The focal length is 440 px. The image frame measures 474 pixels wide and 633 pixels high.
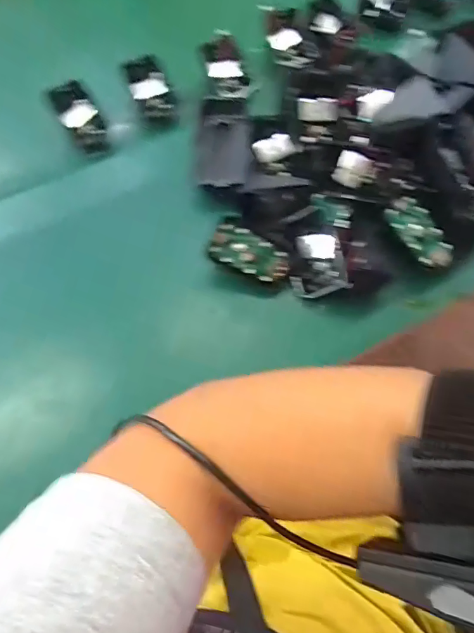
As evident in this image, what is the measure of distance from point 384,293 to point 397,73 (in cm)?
20.0

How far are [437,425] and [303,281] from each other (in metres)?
0.232

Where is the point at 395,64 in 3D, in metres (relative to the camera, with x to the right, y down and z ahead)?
(0.143, -0.228, 0.401)

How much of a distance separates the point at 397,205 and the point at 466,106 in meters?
0.105

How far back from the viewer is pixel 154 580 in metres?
0.158

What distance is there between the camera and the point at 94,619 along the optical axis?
143 millimetres

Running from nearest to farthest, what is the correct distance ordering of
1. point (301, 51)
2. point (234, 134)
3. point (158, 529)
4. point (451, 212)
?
1. point (158, 529)
2. point (451, 212)
3. point (234, 134)
4. point (301, 51)

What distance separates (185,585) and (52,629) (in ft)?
0.162

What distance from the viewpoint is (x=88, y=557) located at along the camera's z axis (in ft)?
0.512

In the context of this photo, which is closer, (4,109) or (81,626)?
(81,626)

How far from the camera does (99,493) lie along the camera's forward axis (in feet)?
0.584

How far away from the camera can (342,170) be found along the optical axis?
39.0 centimetres

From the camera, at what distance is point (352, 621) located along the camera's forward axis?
1.013ft

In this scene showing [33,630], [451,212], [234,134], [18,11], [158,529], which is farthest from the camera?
[18,11]

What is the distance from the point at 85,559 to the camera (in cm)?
15.6

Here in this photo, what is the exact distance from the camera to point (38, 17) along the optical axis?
29.29 inches

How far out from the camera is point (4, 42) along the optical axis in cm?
73.0

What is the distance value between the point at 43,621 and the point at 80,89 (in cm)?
47.3

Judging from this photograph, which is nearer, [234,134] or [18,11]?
[234,134]

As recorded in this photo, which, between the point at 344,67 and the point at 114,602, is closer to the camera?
the point at 114,602

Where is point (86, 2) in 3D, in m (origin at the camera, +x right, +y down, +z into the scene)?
(-0.259, -0.540, 0.764)

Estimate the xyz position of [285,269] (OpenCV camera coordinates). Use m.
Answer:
(0.041, -0.040, 0.378)
